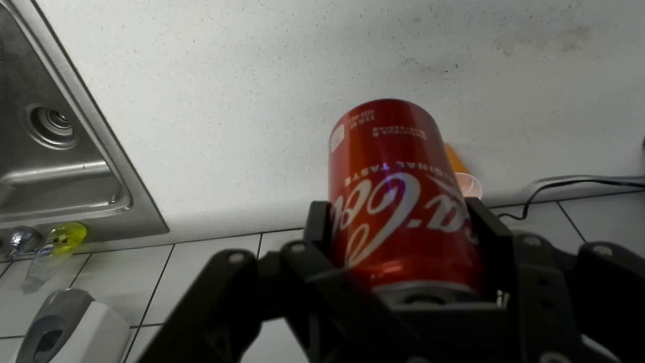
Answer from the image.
Measured from the camera, point [345, 159] is sixteen centimetres away.
In this image, the depth of point [112, 303] is roughly seventy-six centimetres.
Point [535, 213] sits deeper in the scene than the can seen at [391, 150], by sixty-two centimetres.
